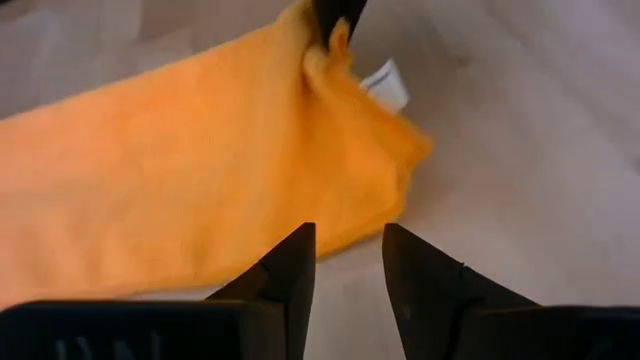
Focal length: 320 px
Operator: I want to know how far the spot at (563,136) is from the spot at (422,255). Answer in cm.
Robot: around 11.4cm
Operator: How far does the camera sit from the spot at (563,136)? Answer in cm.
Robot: around 14.5cm
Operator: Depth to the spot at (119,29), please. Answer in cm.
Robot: around 29.7cm
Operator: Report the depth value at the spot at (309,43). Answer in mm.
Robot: around 167mm
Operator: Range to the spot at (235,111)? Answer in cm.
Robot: around 19.9cm
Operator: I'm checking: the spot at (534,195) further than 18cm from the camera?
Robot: no
